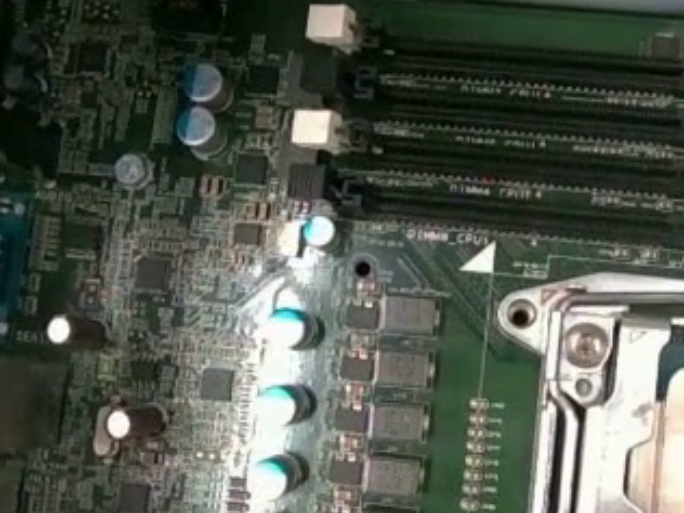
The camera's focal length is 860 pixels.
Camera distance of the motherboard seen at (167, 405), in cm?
17.9 centimetres
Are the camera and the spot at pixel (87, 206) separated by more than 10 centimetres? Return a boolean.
true
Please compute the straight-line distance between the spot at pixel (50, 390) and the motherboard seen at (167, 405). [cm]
2.3 centimetres
